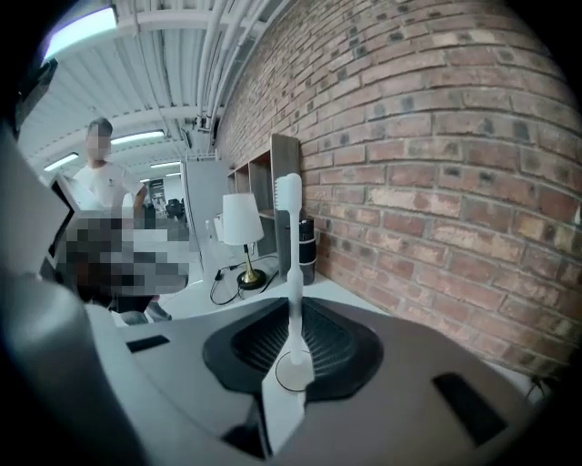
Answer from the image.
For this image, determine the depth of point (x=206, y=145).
The camera is 296.6 cm from point (x=206, y=145).
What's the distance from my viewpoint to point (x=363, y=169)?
Depth: 34.3 cm.
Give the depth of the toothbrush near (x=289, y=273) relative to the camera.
About 11.7 cm.
